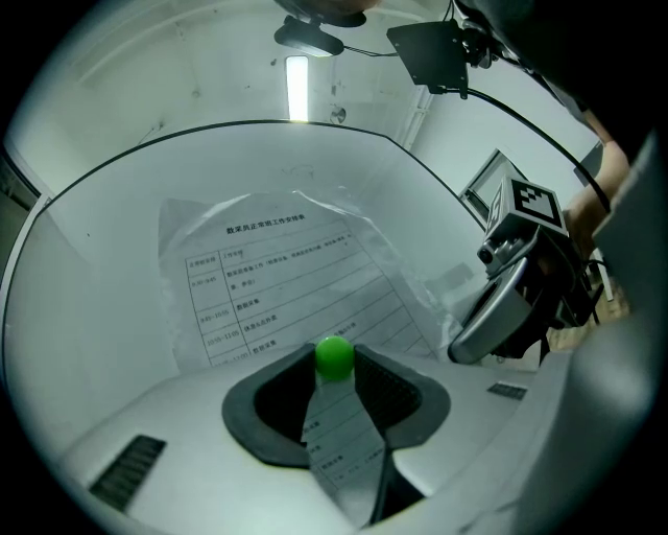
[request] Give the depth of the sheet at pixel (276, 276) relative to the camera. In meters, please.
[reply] Roughly 0.113 meters
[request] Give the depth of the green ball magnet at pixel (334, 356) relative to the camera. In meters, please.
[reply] Roughly 0.104 meters
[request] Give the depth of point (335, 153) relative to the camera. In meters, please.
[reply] Roughly 0.249 meters
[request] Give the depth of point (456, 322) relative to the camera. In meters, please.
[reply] Roughly 0.144 meters
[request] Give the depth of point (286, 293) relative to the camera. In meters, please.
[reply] Roughly 0.111 meters
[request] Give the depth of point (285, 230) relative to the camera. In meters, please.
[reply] Roughly 0.134 meters
